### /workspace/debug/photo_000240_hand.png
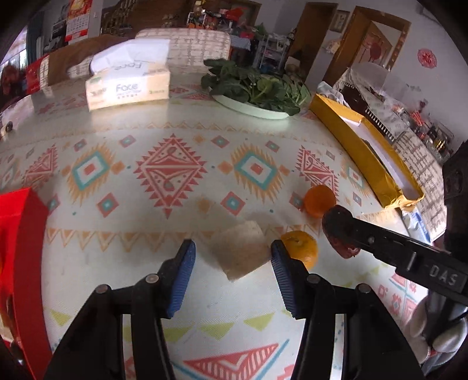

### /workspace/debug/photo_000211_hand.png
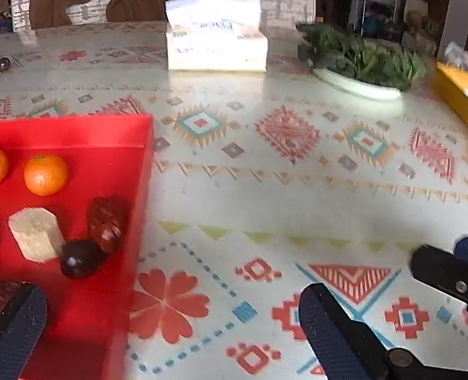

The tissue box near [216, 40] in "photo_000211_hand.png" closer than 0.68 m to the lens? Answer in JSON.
{"estimate": true}
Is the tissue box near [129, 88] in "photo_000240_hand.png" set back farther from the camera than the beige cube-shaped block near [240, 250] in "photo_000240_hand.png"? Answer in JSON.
{"estimate": true}
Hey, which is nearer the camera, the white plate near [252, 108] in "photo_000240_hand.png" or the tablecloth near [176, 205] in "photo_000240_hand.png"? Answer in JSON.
{"estimate": "tablecloth"}
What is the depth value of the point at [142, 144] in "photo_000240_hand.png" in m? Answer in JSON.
{"estimate_m": 0.180}
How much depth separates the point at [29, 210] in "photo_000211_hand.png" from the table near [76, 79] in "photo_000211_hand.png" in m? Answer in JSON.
{"estimate_m": 0.221}
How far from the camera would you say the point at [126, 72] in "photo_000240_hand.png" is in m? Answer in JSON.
{"estimate_m": 0.184}
